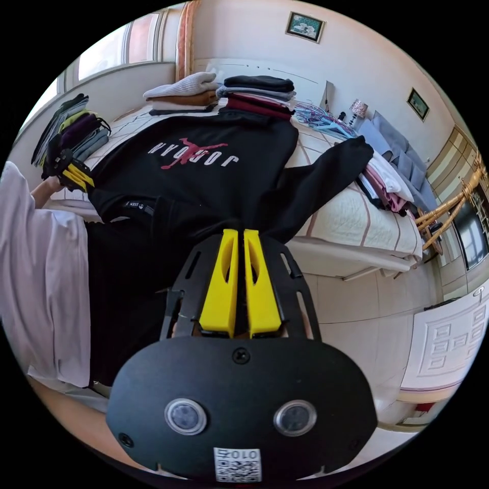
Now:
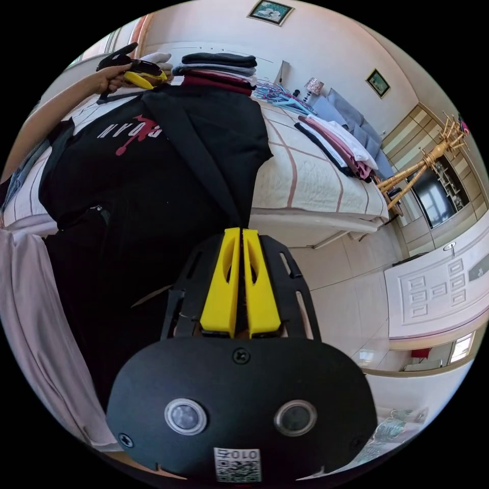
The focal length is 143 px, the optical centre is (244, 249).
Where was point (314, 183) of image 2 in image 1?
[337, 214]
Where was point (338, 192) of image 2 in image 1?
[365, 225]
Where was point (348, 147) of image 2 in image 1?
[380, 177]
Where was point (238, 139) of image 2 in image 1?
[264, 169]
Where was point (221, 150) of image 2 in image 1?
[247, 179]
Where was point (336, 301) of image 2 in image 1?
[355, 339]
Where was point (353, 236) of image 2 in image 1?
[385, 273]
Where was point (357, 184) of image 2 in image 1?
[389, 217]
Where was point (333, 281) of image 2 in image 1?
[357, 318]
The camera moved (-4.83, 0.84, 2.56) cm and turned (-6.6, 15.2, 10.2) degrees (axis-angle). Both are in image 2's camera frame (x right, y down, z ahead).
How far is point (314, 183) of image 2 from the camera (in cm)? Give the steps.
Same point in image 1: (337, 214)
Lens distortion: too large to triangulate
Estimated depth: about 29.0 cm
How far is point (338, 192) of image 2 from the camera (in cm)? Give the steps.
Same point in image 1: (365, 225)
Lens distortion: too large to triangulate
Estimated depth: about 32.0 cm
